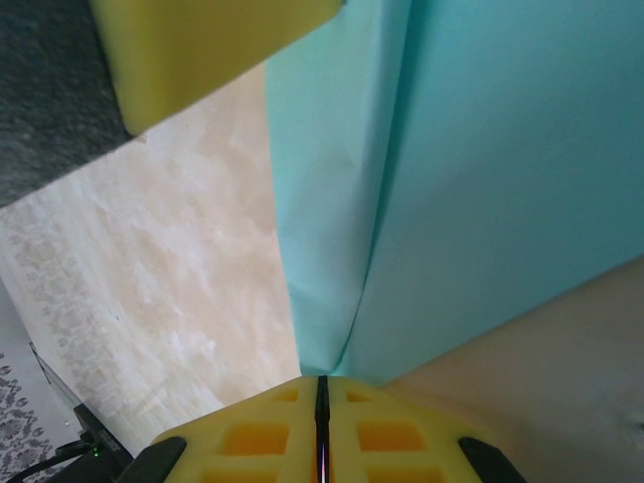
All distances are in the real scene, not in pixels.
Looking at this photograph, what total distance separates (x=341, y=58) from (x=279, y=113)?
0.063 feet

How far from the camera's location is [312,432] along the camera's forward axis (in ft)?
0.218

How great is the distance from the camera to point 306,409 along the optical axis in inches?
2.90

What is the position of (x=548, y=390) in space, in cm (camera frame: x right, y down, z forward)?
(3.8, 2.4, 6.5)

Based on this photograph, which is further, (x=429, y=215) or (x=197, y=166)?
(x=197, y=166)

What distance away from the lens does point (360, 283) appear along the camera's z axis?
0.083m

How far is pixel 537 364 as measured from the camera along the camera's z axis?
65mm

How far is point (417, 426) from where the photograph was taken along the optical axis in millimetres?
68

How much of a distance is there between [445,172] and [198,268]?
0.307 ft

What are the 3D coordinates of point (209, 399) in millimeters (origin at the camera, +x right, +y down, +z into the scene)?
(-49, 67, 172)

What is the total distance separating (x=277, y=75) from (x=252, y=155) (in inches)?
0.84

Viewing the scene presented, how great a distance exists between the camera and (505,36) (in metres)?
0.050

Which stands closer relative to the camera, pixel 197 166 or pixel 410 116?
pixel 410 116

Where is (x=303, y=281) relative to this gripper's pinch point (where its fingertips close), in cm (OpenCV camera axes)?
(-0.5, -2.7, 0.0)

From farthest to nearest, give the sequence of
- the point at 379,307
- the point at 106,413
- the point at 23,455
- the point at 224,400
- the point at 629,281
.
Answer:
the point at 23,455, the point at 106,413, the point at 224,400, the point at 379,307, the point at 629,281

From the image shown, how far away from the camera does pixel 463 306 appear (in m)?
0.069

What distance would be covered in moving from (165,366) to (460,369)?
163 mm

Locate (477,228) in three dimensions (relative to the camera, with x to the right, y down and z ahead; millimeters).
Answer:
(24, -3, 62)

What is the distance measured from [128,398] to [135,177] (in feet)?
0.693

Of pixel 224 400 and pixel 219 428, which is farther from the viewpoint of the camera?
pixel 224 400

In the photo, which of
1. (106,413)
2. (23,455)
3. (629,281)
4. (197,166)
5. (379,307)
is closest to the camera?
(629,281)

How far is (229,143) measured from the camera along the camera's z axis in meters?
0.096

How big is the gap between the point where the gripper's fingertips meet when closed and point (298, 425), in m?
0.026

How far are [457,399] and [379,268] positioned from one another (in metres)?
0.031

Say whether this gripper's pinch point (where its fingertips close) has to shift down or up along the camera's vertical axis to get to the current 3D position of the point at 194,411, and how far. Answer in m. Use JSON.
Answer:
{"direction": "down", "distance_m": 0.045}

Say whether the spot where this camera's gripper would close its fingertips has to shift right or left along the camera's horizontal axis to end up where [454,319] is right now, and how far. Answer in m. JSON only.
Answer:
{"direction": "right", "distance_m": 0.023}

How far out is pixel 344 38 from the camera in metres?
0.063
